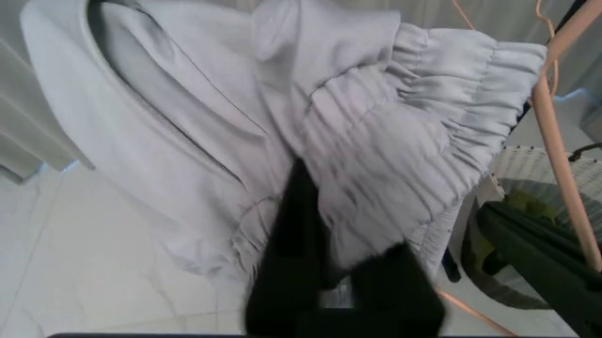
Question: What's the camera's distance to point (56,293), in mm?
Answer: Depth: 1177 mm.

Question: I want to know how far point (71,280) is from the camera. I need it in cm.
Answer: I'd estimate 120.1 cm.

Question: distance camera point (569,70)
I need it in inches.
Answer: Looks like 54.2 in.

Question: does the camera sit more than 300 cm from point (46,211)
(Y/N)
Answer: N

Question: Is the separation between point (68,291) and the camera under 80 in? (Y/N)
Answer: Y

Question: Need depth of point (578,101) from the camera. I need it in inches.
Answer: Roughly 59.0 in from the viewpoint.

